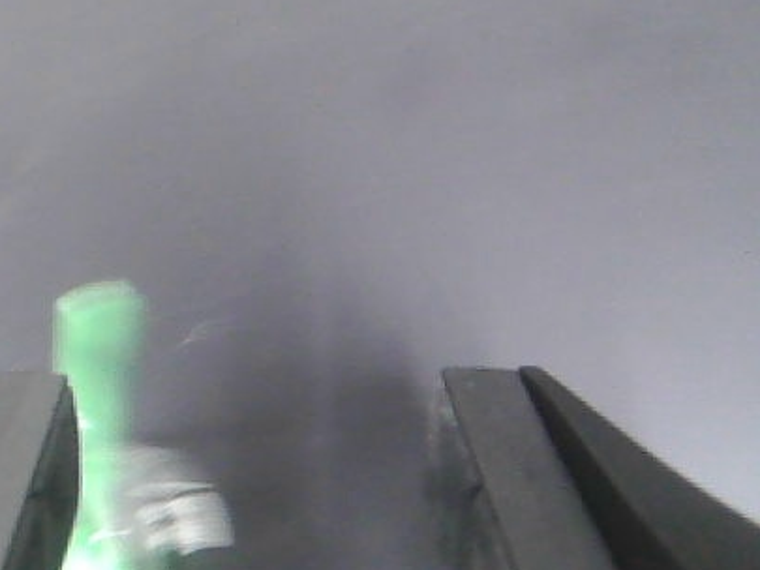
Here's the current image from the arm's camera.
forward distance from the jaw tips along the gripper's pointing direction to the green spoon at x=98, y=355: 92 mm
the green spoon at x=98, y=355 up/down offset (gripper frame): down by 46 mm
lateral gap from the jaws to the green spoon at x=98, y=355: left by 36 mm
